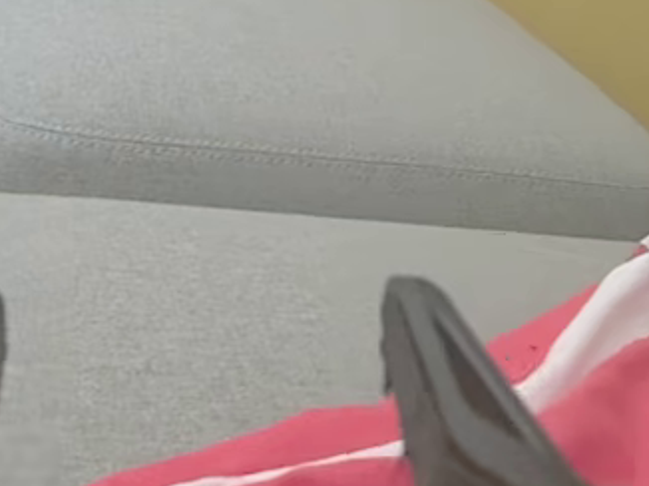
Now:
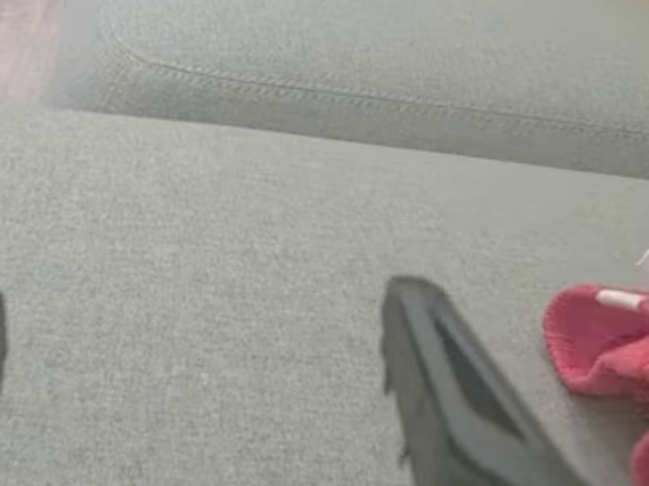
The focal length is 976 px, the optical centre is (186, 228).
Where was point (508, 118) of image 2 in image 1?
[395, 167]
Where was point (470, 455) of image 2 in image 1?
on the gripper
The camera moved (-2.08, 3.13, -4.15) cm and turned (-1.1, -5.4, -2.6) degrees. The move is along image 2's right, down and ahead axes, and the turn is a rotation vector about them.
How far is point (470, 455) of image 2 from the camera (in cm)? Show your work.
Same point in image 1: it moves with the camera, so can't triangulate
Depth by eye: about 7.9 cm
